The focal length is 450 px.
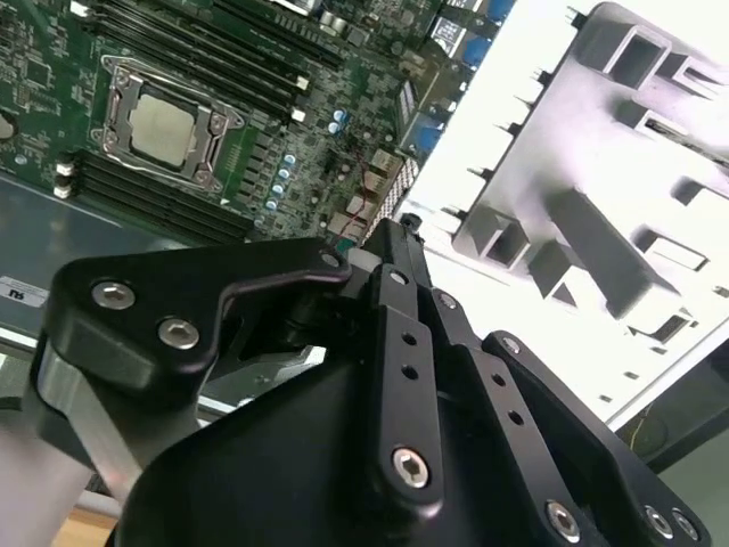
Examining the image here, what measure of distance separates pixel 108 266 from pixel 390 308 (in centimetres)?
5.6

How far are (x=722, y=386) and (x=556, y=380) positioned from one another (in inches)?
76.79

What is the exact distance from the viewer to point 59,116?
1.081ft

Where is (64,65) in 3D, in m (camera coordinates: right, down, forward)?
(-0.208, -0.143, 0.311)

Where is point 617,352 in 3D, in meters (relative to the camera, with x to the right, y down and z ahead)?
(0.260, 0.083, 0.456)

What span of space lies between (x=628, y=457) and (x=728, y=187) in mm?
363

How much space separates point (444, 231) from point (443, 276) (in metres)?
0.045

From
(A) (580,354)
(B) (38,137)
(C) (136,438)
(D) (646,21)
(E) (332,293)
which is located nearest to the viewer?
(C) (136,438)

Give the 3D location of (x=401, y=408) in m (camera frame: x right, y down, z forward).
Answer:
(0.006, 0.022, 0.074)

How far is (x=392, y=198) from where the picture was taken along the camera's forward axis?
29.1 cm

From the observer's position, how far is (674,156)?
33.9cm

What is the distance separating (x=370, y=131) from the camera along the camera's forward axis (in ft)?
1.072

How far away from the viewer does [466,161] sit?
183 mm

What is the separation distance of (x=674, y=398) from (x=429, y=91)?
1.867 m

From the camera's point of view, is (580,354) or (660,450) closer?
(580,354)

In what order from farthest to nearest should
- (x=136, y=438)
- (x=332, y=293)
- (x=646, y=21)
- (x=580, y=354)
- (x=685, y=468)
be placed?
(x=685, y=468), (x=580, y=354), (x=646, y=21), (x=332, y=293), (x=136, y=438)

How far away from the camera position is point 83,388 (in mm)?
70

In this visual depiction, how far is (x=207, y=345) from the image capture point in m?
0.072

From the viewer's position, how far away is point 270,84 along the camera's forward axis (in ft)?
1.020

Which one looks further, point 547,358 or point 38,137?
point 547,358

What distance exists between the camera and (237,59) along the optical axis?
0.997ft

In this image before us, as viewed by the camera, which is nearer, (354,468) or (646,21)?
(354,468)

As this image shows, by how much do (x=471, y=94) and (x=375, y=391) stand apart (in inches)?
5.26
